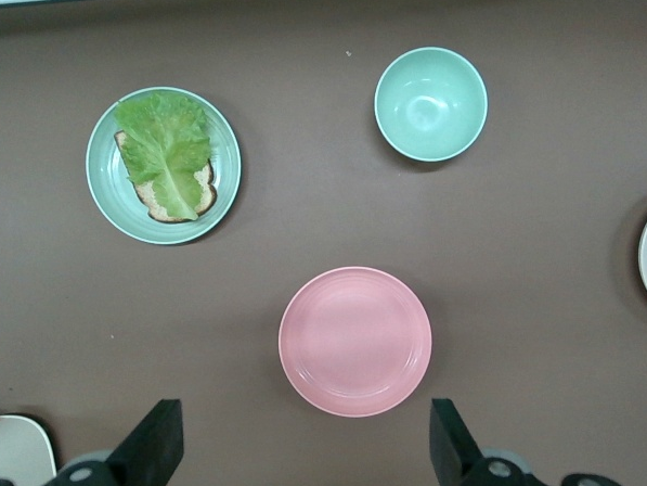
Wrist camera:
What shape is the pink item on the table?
The pink item is round.

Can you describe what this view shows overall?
The view looks down on a plain grey-brown surface with a few dishes spread out on it. A green plate holds a slice of bread topped with lettuce, and there is also an empty green bowl and an empty pink plate. Dark gripper fingers show at the bottom edge, and pale objects are partly cut off at the lower left and the right.

Estimate the distance between the camera and the pink plate at (356, 341).
Estimated at 0.560 metres.

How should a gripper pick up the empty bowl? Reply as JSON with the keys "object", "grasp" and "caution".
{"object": "empty bowl", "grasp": "pinch the rim with one finger inside and one outside", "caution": "close gently so the bowl does not tip or slip"}

